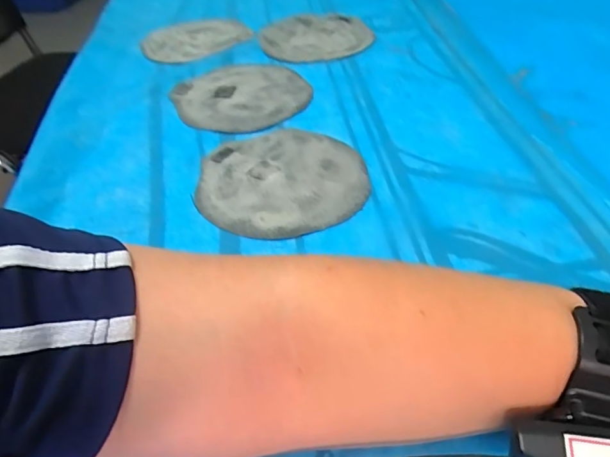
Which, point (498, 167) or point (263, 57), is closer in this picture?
point (498, 167)

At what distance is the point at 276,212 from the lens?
391 millimetres

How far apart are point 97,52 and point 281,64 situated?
24.3cm

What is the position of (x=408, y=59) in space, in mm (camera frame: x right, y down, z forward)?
(126, -207, 577)

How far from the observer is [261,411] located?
223 millimetres

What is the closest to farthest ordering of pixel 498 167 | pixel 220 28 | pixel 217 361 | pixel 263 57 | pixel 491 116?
1. pixel 217 361
2. pixel 498 167
3. pixel 491 116
4. pixel 263 57
5. pixel 220 28

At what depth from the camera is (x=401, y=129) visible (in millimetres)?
491

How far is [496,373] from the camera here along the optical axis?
22.2 centimetres

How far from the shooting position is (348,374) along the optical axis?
0.731ft

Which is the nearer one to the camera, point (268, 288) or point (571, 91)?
point (268, 288)

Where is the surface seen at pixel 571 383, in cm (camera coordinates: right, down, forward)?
(12.4, 7.2, 22.0)

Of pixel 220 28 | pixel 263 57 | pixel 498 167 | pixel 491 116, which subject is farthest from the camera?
pixel 220 28

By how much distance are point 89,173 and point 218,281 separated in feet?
0.87

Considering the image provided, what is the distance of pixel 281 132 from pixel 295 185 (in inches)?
3.29

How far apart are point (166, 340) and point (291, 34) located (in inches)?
21.40

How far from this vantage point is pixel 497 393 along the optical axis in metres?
0.22

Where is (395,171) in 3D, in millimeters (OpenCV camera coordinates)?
(82, -52, 429)

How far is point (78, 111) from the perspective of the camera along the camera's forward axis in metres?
0.49

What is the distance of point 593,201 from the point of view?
1.262 feet

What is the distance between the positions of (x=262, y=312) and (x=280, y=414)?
4.9 cm

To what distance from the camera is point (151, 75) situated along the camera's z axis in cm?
58.4

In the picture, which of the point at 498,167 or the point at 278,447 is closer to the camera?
the point at 278,447

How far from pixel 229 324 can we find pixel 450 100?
397 mm
